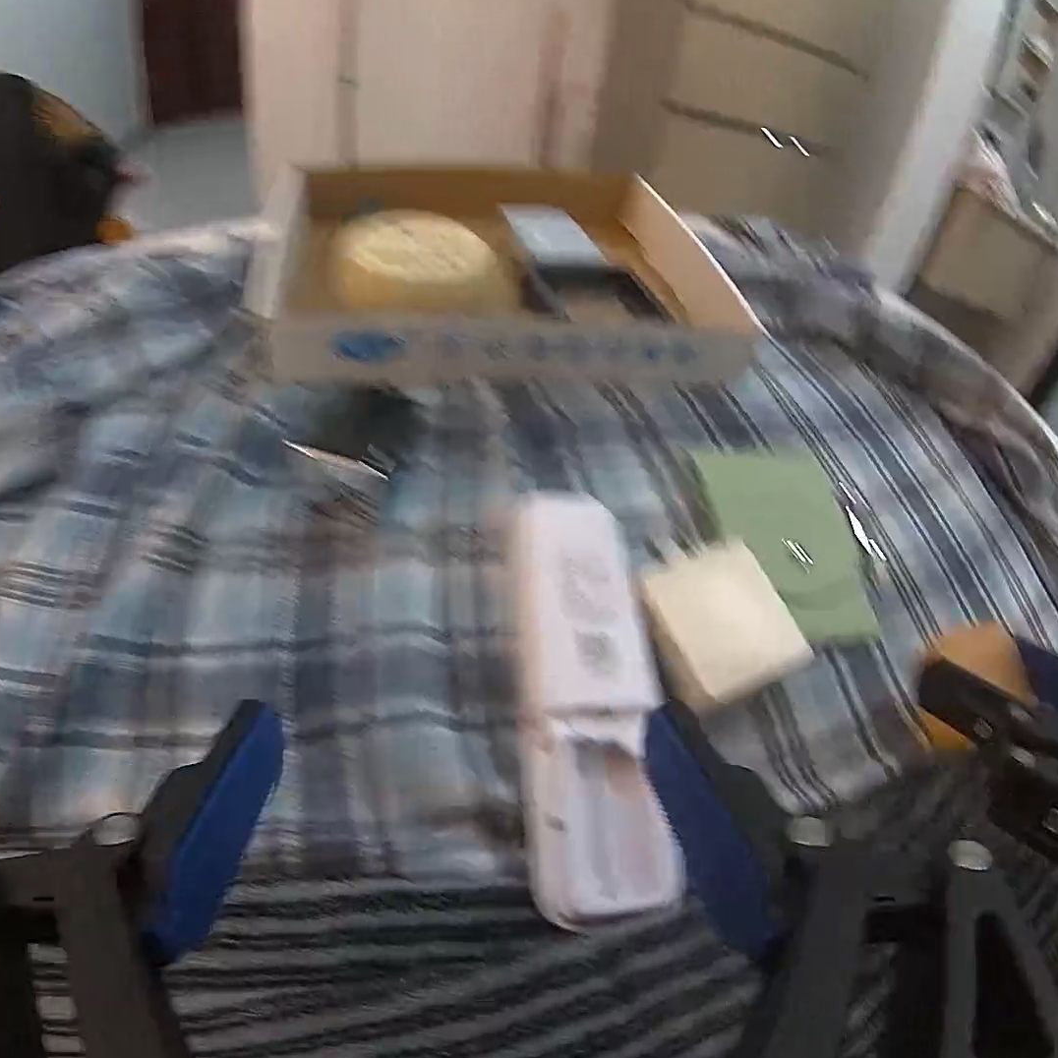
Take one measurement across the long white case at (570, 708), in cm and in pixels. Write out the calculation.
Real span ~ 4.1 cm
Endpoints: (520, 715), (661, 697)
Span in the image = sqrt((661 - 520)**2 + (715 - 697)**2) = 142 px
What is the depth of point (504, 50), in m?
1.17
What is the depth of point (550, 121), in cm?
118.7
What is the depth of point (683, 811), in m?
0.09
